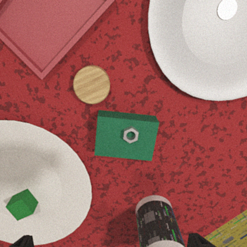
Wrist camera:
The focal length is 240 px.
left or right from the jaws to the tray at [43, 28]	left
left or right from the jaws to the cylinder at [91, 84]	left
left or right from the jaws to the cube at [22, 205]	left
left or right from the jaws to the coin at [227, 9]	right
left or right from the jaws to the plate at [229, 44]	right
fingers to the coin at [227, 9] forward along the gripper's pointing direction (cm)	24.6
